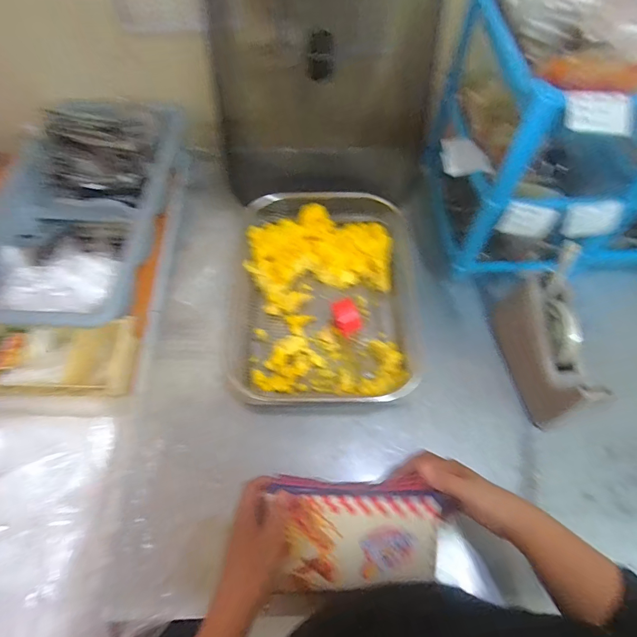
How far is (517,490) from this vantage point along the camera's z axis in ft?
1.684

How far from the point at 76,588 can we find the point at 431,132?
0.807 meters

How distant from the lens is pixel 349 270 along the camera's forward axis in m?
0.652

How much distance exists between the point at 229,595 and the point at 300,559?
0.075 metres

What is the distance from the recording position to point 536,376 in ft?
1.719

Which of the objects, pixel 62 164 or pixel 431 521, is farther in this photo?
pixel 62 164

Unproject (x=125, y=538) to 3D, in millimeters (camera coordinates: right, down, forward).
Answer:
(-237, 270, 475)

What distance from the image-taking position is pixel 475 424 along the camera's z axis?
1.804ft

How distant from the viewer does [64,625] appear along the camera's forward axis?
17.03 inches

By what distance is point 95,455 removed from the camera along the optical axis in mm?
509

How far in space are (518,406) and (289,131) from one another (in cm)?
74.6

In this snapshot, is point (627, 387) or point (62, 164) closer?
point (627, 387)

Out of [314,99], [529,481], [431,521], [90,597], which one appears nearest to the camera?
[431,521]

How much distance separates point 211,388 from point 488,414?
0.403 m

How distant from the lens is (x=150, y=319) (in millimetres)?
626

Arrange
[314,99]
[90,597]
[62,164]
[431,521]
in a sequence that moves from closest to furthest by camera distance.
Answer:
[431,521] < [90,597] < [62,164] < [314,99]

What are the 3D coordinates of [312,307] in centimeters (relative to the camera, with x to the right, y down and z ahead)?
(-0.9, -1.8, 63.0)

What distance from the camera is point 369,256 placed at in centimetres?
63.8

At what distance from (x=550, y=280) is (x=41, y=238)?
82.4 cm

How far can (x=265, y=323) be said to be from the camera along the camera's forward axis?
2.010 feet

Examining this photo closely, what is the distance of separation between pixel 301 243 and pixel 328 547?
449mm

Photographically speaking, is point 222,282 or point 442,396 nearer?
point 442,396

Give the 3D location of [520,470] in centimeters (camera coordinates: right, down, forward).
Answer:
(27.2, 20.4, 52.1)
